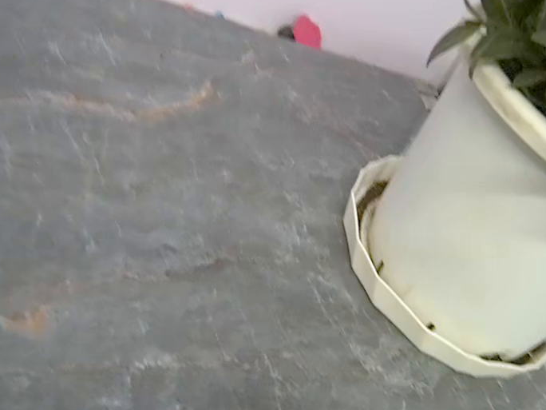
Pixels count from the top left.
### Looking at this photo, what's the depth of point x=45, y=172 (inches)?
11.7

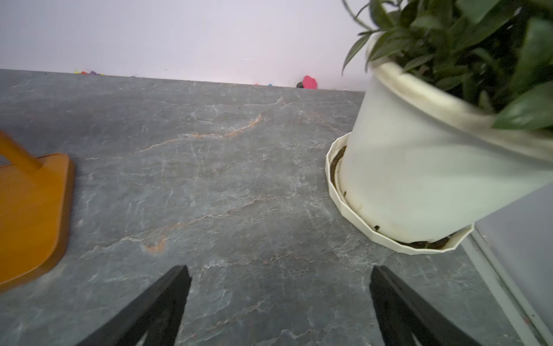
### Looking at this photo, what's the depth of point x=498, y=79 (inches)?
3.5

